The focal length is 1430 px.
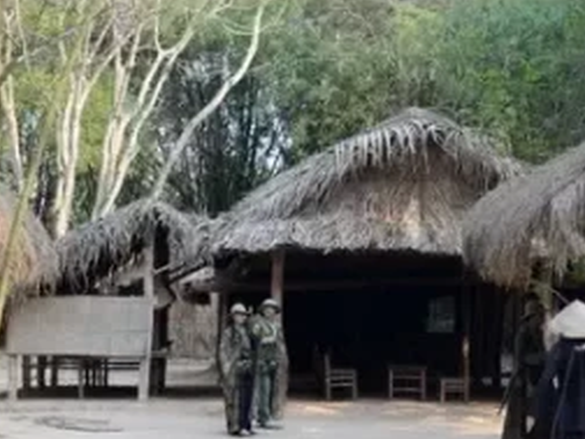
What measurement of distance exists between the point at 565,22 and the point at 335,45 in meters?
6.34

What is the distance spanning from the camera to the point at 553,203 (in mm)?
10294

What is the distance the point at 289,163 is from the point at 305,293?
7.58 m

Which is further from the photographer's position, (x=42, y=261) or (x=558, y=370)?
(x=42, y=261)

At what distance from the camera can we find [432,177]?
19.2 metres

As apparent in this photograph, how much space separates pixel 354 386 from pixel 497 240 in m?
8.84

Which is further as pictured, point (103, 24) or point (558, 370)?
point (103, 24)

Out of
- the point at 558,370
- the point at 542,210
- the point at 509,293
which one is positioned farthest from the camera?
the point at 509,293

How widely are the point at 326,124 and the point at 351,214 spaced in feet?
24.4

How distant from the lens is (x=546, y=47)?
21215 mm

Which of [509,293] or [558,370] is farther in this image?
[509,293]

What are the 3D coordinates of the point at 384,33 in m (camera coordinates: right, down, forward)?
(1.68, -3.40, 26.18)

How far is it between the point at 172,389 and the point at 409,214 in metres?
5.26

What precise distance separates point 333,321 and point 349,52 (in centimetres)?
600

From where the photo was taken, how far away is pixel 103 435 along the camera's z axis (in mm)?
14756

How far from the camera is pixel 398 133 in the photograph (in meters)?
18.5

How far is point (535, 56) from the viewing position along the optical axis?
2134cm

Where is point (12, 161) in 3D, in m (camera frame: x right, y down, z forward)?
(-4.49, -0.93, 23.47)

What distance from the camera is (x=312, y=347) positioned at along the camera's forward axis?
21.9m

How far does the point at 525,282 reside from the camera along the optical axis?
38.5 ft

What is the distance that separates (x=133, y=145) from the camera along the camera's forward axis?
24.6 metres

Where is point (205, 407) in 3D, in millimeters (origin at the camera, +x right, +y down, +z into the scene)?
(-1112, 2416, 18554)

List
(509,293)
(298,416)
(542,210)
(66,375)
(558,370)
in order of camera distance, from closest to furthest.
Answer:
(558,370)
(542,210)
(298,416)
(509,293)
(66,375)
